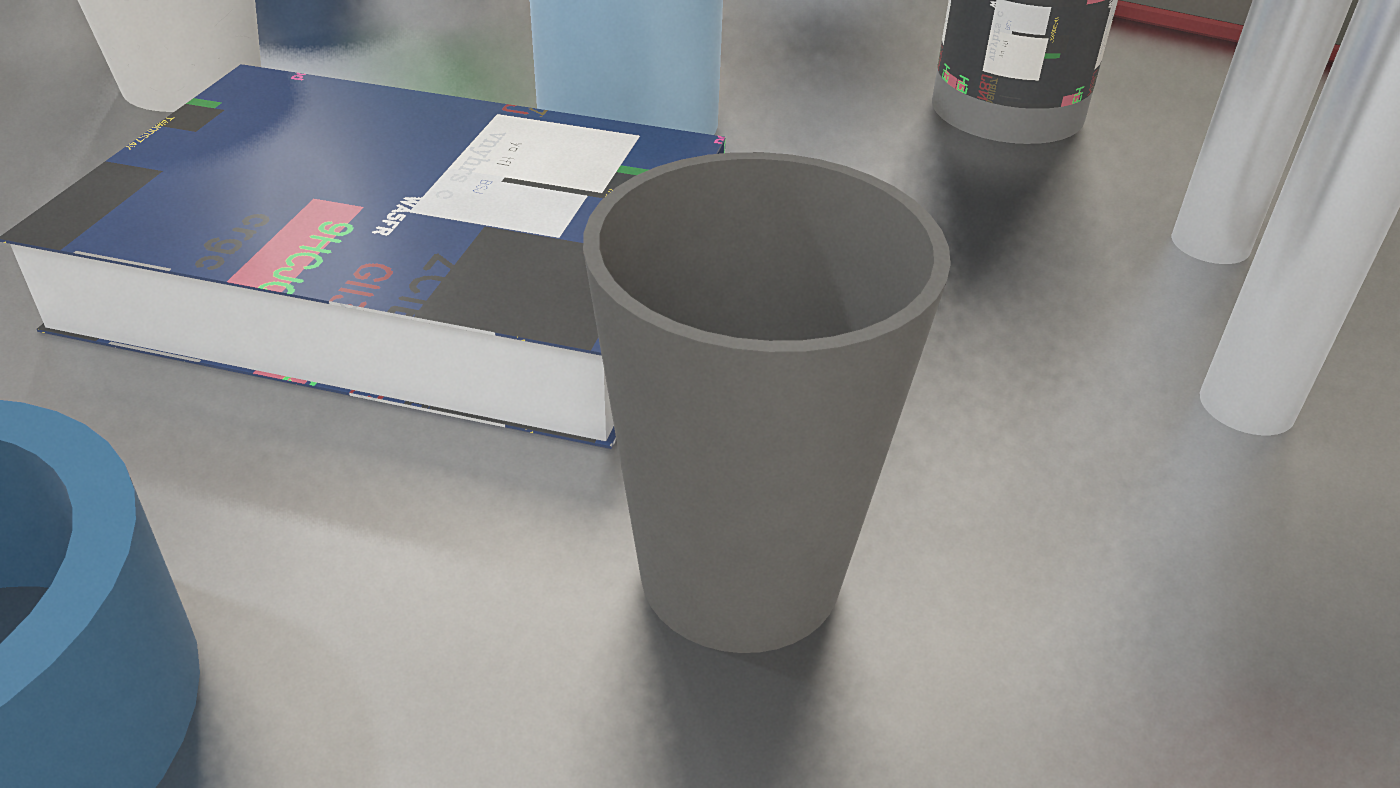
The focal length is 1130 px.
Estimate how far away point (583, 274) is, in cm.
31.1
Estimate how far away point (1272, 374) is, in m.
0.305
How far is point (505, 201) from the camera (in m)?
0.340
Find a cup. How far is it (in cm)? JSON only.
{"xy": [753, 417], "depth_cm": 19.9}
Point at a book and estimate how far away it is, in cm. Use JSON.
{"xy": [353, 245], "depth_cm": 31.9}
